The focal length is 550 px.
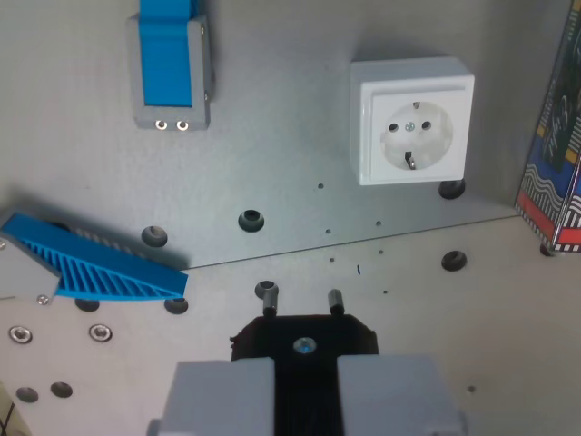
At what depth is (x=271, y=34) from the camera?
329 millimetres

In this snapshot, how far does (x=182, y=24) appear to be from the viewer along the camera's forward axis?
0.290 metres

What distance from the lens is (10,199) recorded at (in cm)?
37.9

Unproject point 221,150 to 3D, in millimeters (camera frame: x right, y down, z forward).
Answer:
(-48, -48, 364)

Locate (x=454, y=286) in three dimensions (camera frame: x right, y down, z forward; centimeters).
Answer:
(12.3, 4.9, 42.2)

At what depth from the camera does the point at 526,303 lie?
0.432m

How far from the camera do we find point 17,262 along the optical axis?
35.8 centimetres

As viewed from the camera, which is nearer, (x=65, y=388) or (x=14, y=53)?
(x=14, y=53)

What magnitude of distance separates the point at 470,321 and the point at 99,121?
31.3 cm

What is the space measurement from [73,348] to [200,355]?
10.1cm

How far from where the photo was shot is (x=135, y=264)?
15.19 inches

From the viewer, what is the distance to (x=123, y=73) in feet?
1.112

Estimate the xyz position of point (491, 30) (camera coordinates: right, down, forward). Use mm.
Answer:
(118, -115, 331)

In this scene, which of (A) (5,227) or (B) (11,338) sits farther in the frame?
(B) (11,338)

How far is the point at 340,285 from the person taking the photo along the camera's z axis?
41.9 cm

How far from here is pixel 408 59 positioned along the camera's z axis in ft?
1.100

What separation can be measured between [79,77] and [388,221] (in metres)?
0.224

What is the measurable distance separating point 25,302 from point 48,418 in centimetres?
12.5

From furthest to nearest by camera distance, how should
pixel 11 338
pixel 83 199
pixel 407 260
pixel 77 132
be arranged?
1. pixel 11 338
2. pixel 407 260
3. pixel 83 199
4. pixel 77 132

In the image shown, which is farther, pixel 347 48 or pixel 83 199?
pixel 83 199

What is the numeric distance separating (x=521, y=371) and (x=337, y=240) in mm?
208

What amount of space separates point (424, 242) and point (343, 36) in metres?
0.159

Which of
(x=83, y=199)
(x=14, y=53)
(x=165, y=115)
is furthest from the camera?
(x=83, y=199)
